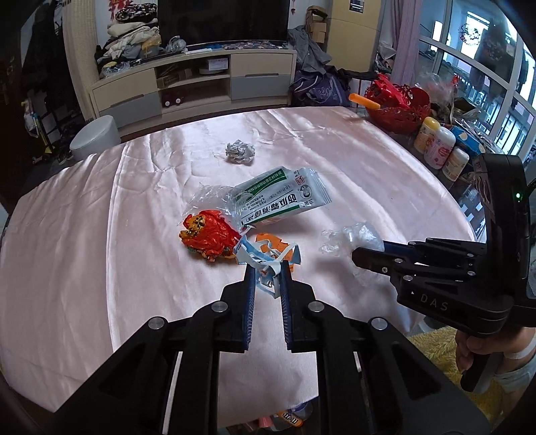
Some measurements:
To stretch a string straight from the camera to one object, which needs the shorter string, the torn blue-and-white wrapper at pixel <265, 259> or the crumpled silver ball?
the torn blue-and-white wrapper
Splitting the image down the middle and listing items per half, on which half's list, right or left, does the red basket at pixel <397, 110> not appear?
left
